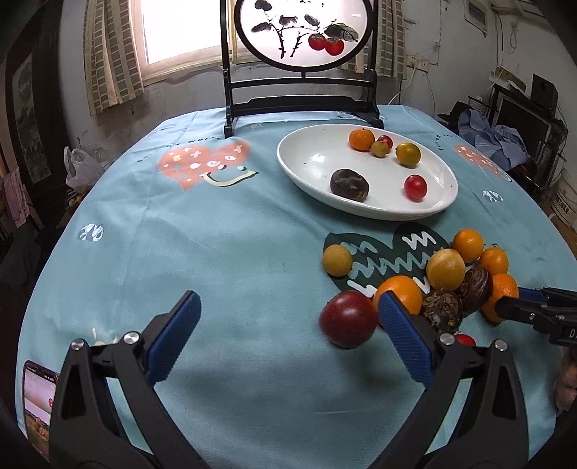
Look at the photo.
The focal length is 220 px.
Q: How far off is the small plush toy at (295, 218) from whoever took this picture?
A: Not visible.
Q: How far does the dark red plum at (348, 319) lie from the point of view of this shot?
A: 12.2 cm.
Q: Need depth of the point at (351, 188) from the camera.
A: 22.5 cm.
Q: Is there a white oval plate in view? (Y/N)
A: Y.
